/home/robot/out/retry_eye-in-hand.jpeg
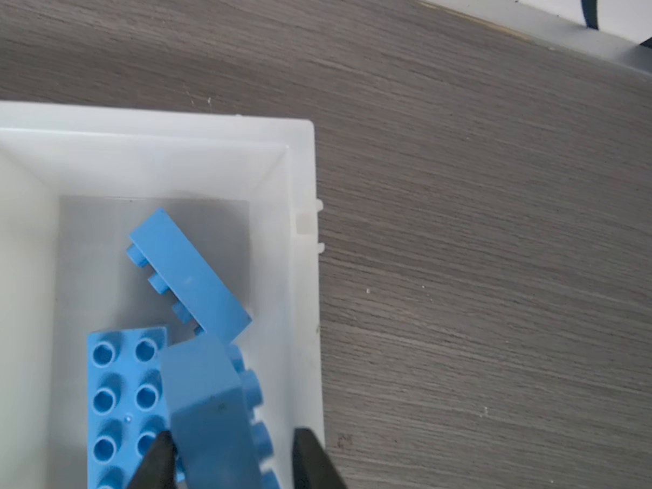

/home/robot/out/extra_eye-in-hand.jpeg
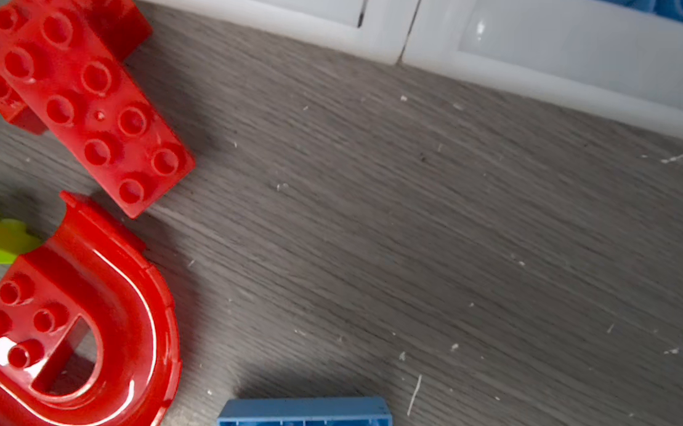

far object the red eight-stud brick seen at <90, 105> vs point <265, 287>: point <265, 287>
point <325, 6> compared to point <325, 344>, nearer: point <325, 6>
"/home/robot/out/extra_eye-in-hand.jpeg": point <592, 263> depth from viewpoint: 0.18 m
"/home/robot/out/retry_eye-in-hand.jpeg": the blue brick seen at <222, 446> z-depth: 0.08 m
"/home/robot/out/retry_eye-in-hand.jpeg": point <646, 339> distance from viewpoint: 0.29 m
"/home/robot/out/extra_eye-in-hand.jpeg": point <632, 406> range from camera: 0.17 m
